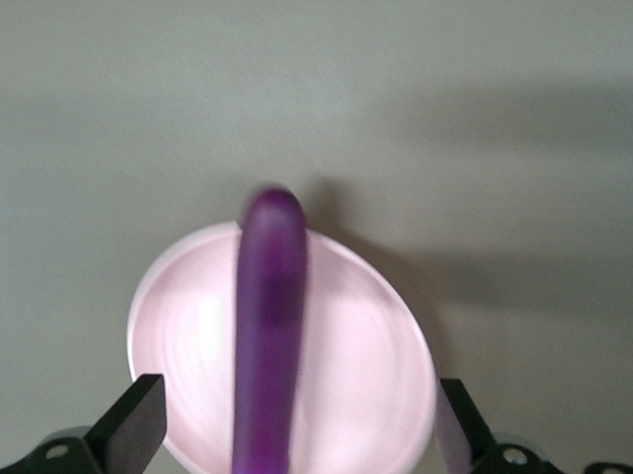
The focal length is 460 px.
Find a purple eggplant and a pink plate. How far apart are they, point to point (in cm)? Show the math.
Purple eggplant: pixel (270, 297), depth ≈ 23.2 cm
Pink plate: pixel (365, 398), depth ≈ 29.3 cm
Difference in the image plane ≈ 9.0 cm
Depth difference = 29.3 - 23.2 = 6.1 cm
Distance = sqrt(difference in the image plane^2 + depth difference^2) = sqrt(9.0^2 + 6.1^2) = 10.9 cm
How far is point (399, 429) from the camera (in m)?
0.28
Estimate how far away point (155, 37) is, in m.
0.28
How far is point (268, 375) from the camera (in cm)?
24.8
